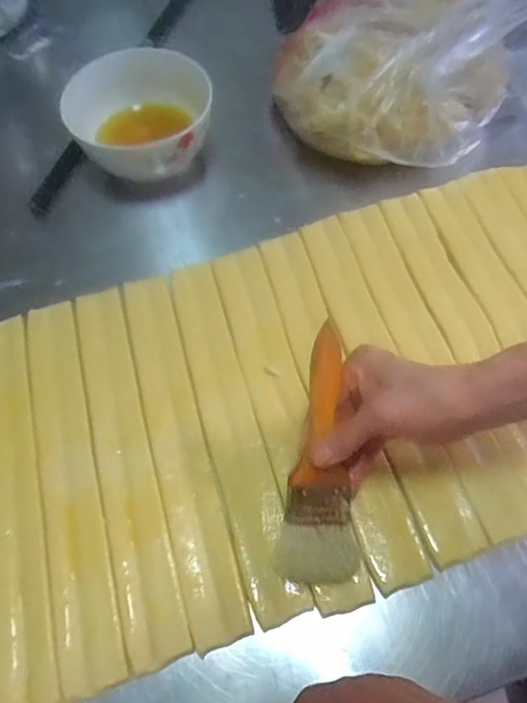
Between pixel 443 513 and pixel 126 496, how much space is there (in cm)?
24.4

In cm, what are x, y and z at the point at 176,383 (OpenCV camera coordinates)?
(-7.6, 2.8, 48.5)

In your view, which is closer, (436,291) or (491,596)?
(491,596)

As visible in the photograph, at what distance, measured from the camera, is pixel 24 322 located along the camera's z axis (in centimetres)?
52.0

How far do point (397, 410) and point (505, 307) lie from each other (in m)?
0.218

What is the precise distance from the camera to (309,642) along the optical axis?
387 millimetres

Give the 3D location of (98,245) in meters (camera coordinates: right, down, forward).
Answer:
(-0.175, -0.113, 0.593)

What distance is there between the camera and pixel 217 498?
43.3cm

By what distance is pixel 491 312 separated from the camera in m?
0.510

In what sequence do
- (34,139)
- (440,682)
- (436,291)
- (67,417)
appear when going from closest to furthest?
(440,682) → (67,417) → (436,291) → (34,139)

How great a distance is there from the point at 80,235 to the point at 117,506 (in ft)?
0.992

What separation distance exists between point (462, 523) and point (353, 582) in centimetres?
9.4

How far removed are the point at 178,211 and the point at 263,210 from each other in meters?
0.090

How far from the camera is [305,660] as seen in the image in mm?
382

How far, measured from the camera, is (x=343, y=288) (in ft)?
1.734

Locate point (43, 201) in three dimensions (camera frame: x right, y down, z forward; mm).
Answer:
(-234, -159, 594)

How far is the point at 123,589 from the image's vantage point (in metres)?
0.405

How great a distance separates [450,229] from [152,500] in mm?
382

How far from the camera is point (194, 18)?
0.777 metres

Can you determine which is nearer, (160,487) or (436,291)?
(160,487)

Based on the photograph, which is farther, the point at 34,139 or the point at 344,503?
the point at 34,139

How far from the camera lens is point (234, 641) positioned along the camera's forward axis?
38.8cm

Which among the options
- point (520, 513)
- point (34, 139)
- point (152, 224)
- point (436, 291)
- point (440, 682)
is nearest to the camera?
point (440, 682)
